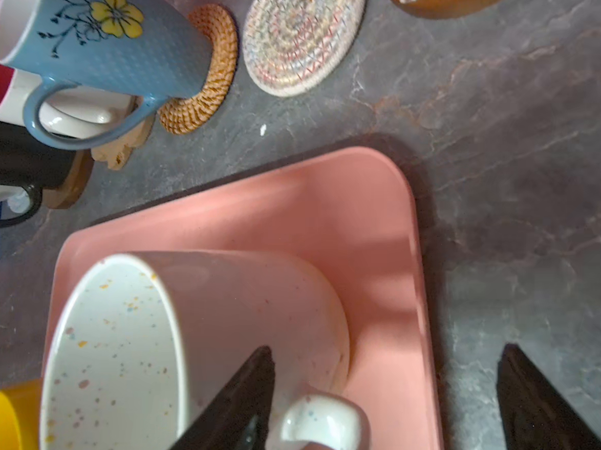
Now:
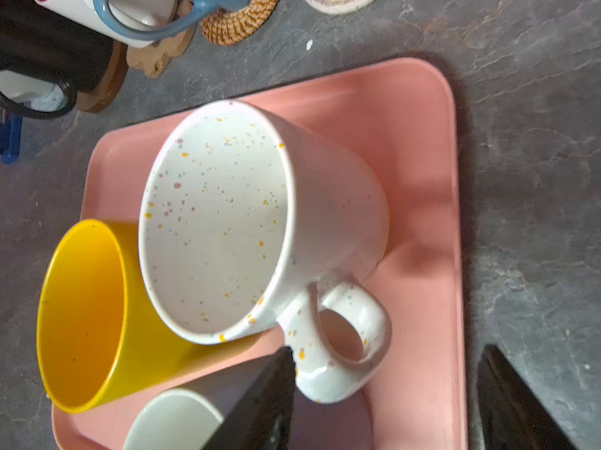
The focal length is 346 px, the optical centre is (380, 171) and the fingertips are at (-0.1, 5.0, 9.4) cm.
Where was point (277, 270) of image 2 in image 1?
out of view
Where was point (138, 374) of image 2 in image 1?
out of view
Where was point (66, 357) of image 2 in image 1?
out of view
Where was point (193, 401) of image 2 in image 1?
out of view
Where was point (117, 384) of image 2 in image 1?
out of view
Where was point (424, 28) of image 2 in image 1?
[376, 108]
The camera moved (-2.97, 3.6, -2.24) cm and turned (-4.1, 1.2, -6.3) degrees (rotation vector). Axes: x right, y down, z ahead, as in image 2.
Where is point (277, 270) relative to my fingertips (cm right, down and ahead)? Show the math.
In image 1: out of view, so can't triangulate
Estimated depth ≈ 11.8 cm
Right of the camera ≈ -3.5 cm
Down from the camera ≈ 3.2 cm
From the fingertips = (right, down, depth) - fingertips = (-3.5, 3.2, 11.8) - (-0.1, 5.0, 9.4) = (-3.4, -1.8, 2.4) cm
Would the fingertips close on that exact spot? no
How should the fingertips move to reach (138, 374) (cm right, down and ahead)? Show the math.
In image 1: out of view, so can't triangulate
Estimated depth ≈ 15.0 cm
Right of the camera ≈ -10.5 cm
Down from the camera ≈ 8.3 cm
From the fingertips = (right, down, depth) - fingertips = (-10.5, 8.3, 15.0) - (-0.1, 5.0, 9.4) = (-10.4, 3.3, 5.6) cm
Would the fingertips close on that exact spot? no
